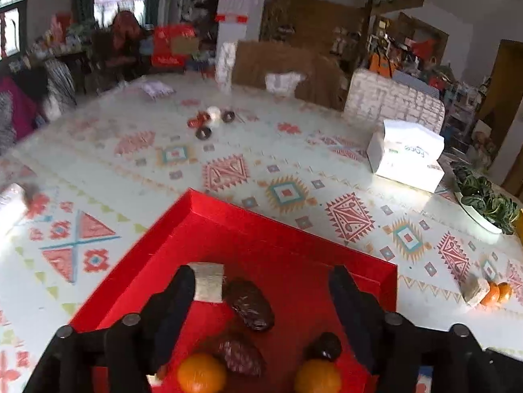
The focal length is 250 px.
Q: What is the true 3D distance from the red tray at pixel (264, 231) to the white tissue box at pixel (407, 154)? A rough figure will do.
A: 29 centimeters
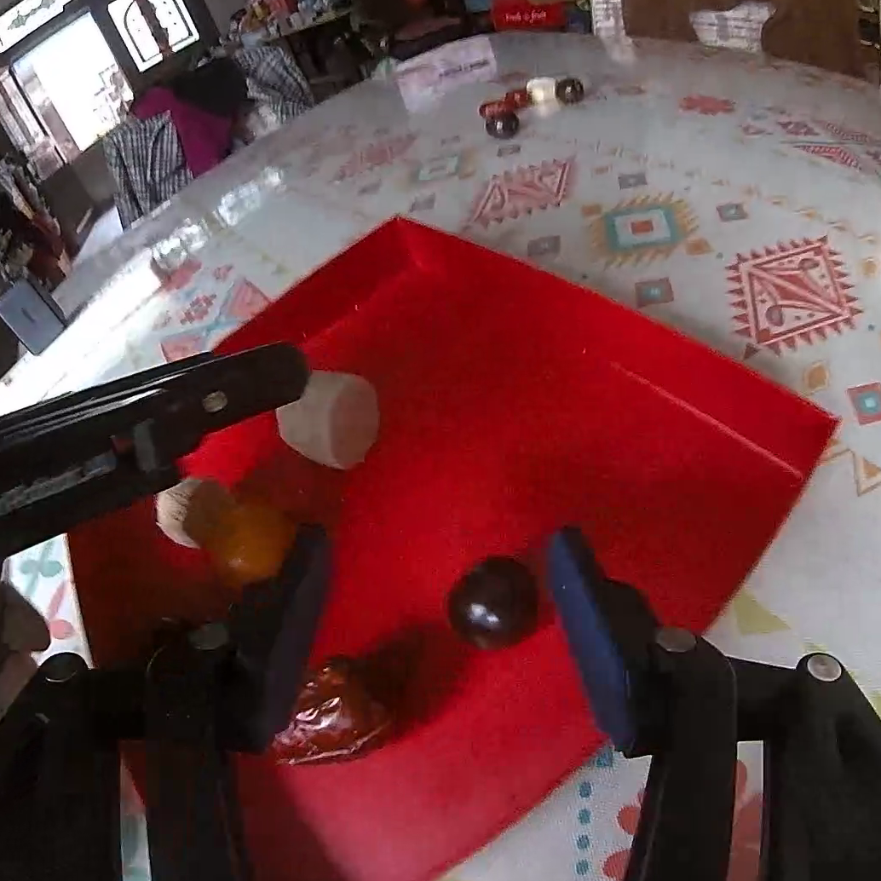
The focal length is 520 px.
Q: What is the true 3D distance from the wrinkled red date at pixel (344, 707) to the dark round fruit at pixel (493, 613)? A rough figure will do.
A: 5 centimeters
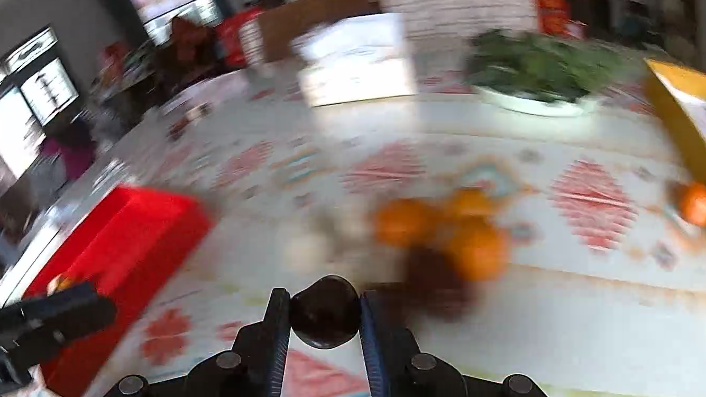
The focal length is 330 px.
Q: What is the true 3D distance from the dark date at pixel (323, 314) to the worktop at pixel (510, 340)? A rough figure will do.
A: 11 centimeters
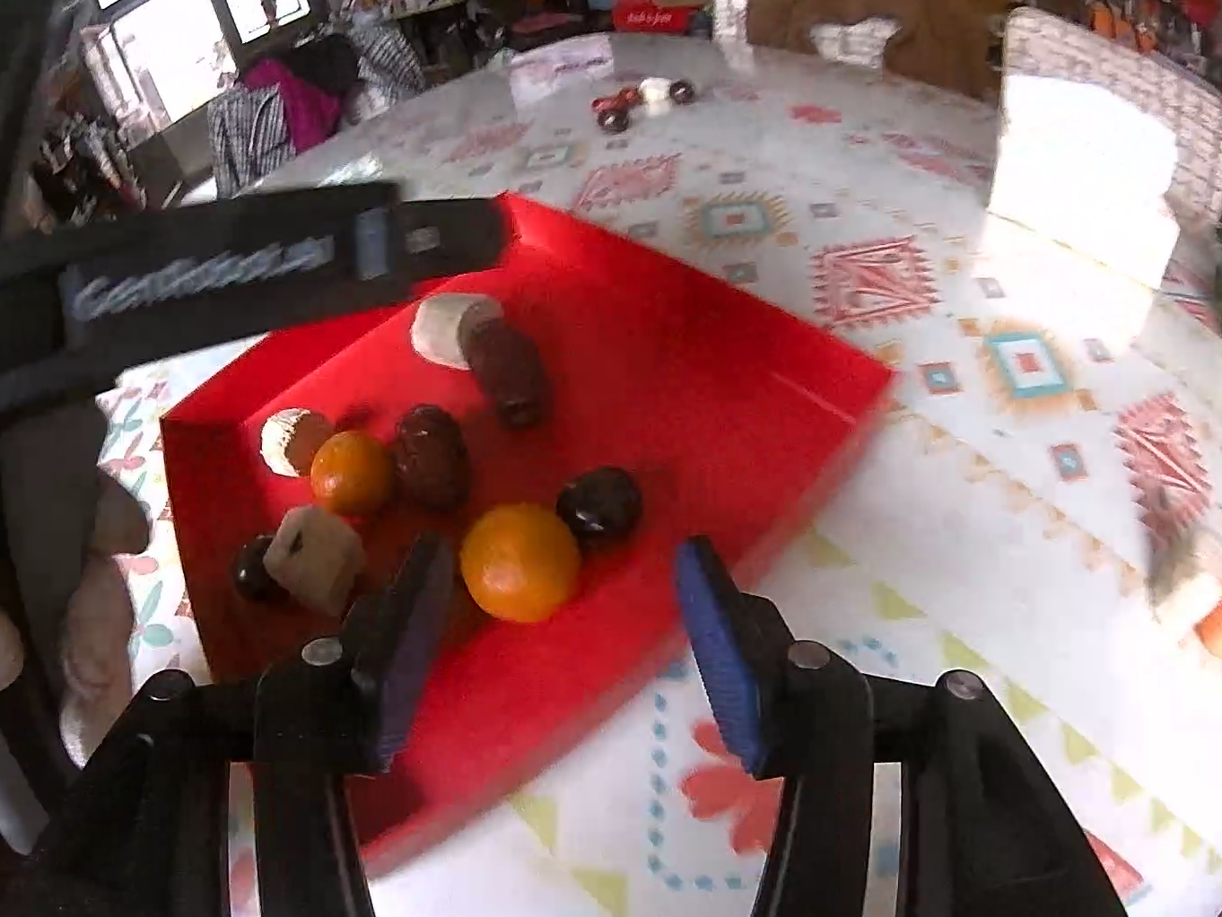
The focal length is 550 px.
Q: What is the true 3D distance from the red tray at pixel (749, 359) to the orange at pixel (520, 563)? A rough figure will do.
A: 13 centimeters
